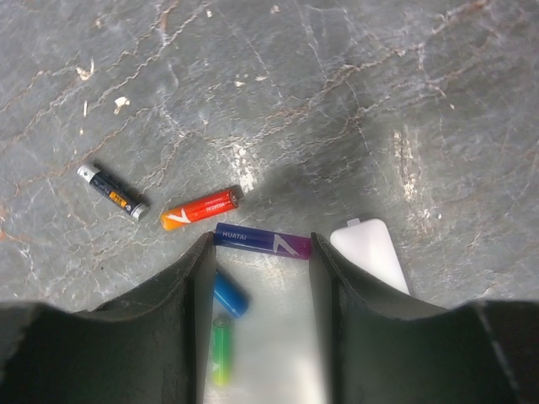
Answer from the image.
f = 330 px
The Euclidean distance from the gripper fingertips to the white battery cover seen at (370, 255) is 0.053 m.
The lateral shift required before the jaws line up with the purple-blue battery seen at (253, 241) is 0.004 m left.
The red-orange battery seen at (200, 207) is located 0.039 m from the end effector's fingertips.
